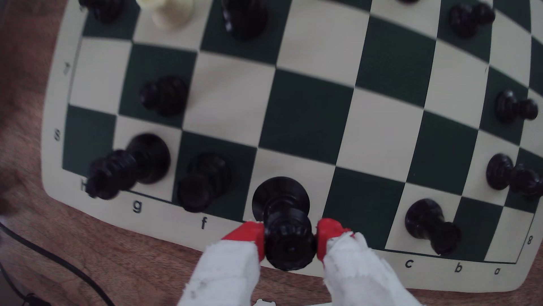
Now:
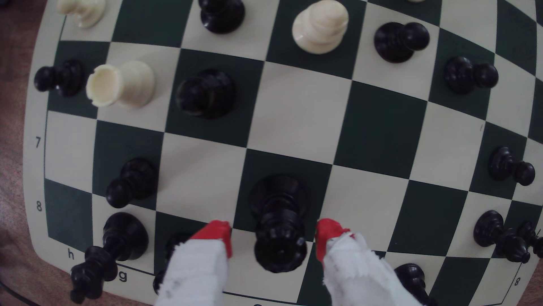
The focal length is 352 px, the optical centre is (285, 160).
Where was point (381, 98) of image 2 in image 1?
[396, 33]
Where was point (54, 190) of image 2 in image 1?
[77, 116]
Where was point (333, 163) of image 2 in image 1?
[355, 84]
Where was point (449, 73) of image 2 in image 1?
[454, 18]
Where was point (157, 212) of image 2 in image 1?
[183, 132]
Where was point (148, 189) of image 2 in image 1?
[176, 106]
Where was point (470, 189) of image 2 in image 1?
[480, 128]
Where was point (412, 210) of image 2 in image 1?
[428, 139]
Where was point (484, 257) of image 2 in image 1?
[497, 204]
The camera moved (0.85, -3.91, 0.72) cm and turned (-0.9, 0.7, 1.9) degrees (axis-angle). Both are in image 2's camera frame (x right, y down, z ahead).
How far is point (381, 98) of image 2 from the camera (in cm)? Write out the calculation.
In image 1: (396, 33)
Lens distortion: too large to triangulate
Depth ≈ 14.5 cm
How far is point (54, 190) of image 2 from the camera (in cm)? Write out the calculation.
In image 1: (77, 116)
Lens distortion: too large to triangulate
Depth ≈ 14.8 cm
